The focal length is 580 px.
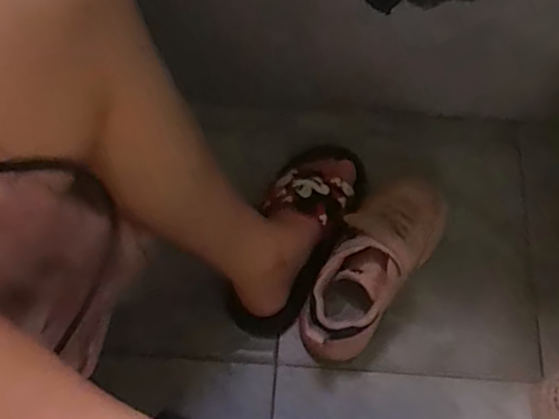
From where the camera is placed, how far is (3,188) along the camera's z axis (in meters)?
0.342

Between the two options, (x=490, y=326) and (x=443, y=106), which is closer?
(x=490, y=326)

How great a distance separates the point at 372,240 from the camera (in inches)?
24.37

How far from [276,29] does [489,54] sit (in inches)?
10.46

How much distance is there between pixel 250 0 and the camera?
65.0 centimetres

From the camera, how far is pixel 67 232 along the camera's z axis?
1.218ft

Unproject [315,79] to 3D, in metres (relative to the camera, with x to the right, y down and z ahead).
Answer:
(0.046, -0.168, 0.756)

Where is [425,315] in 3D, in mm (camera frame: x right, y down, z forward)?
(173, 126, 687)

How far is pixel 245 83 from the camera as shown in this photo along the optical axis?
755mm

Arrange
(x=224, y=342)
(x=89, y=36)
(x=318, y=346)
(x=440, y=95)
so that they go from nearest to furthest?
(x=89, y=36) → (x=318, y=346) → (x=224, y=342) → (x=440, y=95)

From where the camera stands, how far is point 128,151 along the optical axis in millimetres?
401

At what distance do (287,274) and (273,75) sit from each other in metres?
0.270

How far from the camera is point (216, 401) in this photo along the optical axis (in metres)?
0.670

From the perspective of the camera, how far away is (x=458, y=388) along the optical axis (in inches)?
25.68

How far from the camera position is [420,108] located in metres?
0.782

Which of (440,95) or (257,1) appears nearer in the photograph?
(257,1)

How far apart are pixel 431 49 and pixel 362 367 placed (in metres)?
0.394

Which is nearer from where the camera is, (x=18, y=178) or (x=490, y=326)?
(x=18, y=178)

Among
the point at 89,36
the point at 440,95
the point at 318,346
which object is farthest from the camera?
the point at 440,95

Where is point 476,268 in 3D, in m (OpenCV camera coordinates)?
(0.245, 0.073, 0.718)

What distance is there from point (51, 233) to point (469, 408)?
49.4 cm

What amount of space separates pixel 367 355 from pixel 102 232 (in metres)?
0.380

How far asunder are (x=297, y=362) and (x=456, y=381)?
182mm
